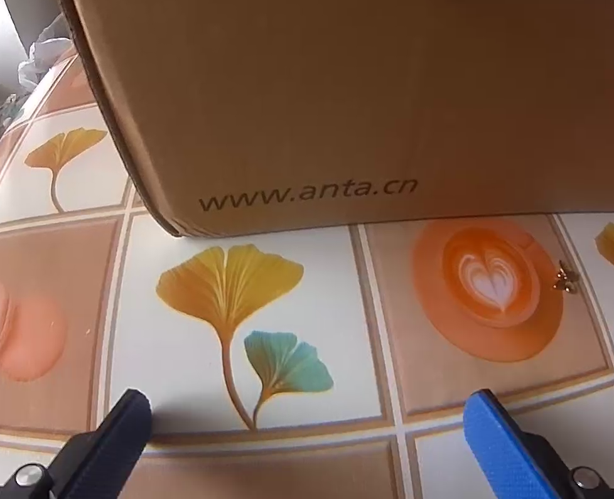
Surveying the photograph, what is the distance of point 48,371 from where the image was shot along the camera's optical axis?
11.4 cm

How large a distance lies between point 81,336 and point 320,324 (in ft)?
0.288

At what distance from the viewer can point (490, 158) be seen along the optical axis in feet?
0.405

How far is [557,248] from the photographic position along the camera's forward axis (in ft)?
0.475

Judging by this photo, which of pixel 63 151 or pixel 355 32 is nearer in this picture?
pixel 355 32

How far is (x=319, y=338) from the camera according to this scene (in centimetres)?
12.3

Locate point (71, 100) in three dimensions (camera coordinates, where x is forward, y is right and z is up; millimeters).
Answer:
(218, -161, 108)

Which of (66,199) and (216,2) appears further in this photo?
(66,199)

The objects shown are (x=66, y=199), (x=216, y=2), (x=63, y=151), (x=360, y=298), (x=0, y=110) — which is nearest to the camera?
(x=216, y=2)

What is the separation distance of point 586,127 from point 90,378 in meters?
0.199

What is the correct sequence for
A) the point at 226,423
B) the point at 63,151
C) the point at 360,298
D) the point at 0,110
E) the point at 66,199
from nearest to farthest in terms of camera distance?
the point at 226,423 < the point at 360,298 < the point at 66,199 < the point at 63,151 < the point at 0,110

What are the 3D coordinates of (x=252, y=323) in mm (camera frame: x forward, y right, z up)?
(127, -18, -25)

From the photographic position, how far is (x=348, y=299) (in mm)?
132

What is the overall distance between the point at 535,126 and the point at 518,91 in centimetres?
1.9

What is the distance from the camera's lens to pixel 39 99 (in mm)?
226

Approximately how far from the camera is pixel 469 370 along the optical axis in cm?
11.6

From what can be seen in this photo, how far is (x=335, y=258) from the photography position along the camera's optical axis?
0.464 feet

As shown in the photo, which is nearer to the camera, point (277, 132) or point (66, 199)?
point (277, 132)

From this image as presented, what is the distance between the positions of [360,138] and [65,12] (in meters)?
0.090

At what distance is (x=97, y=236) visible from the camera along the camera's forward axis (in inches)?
5.85

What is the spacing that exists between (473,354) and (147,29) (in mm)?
135

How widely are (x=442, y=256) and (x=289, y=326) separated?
0.210 feet

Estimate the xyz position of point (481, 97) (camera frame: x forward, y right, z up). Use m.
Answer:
(0.101, 0.051, 0.047)
